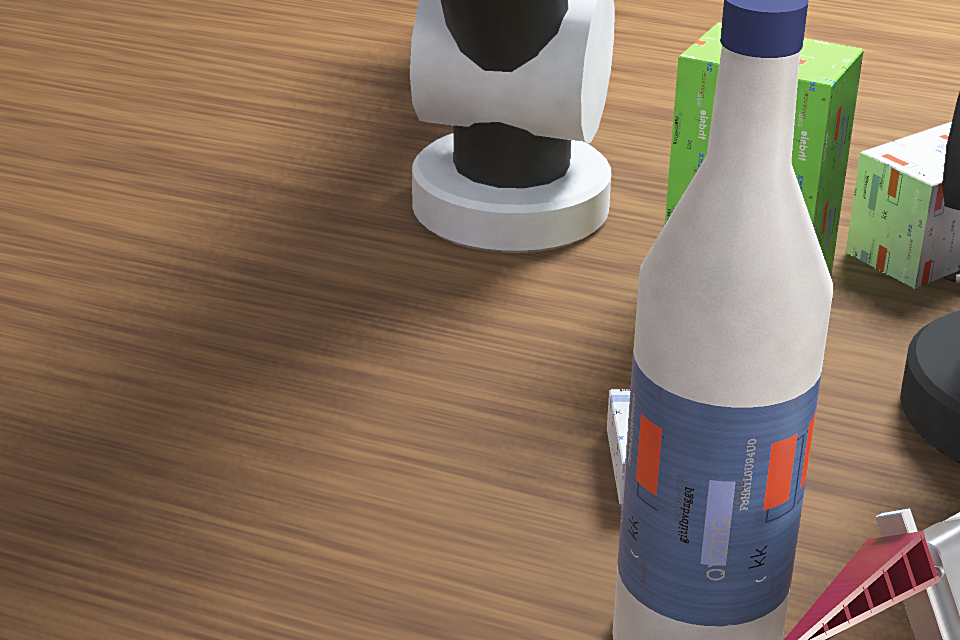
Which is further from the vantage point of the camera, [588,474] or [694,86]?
[694,86]

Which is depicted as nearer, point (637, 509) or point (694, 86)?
point (637, 509)

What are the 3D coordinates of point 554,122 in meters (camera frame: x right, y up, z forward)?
(0.047, 0.124, 1.016)

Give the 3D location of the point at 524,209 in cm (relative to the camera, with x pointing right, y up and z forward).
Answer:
(2.8, 7.1, 103.4)

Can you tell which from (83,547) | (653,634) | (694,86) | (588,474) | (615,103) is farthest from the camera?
(615,103)

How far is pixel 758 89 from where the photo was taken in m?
0.584

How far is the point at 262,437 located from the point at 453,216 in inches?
9.61

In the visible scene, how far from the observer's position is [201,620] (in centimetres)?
73.9

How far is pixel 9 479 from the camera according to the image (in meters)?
0.830

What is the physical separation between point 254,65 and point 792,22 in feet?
2.682

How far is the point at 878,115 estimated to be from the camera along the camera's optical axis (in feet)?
4.130

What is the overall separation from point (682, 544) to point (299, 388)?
1.020 ft

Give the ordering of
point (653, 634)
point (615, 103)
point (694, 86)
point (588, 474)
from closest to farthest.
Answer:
point (653, 634) < point (588, 474) < point (694, 86) < point (615, 103)

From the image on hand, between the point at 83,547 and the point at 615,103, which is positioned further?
the point at 615,103

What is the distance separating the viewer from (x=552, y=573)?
2.533 ft

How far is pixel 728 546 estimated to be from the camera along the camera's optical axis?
2.165ft

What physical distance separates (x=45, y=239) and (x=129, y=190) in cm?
8.5

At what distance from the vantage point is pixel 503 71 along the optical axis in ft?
3.292

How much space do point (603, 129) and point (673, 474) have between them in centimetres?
61.3

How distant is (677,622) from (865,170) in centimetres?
43.6

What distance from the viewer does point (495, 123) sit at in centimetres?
103.4

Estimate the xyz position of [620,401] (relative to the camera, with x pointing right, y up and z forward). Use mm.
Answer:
(74, -43, 854)

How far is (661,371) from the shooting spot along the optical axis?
63.4 cm
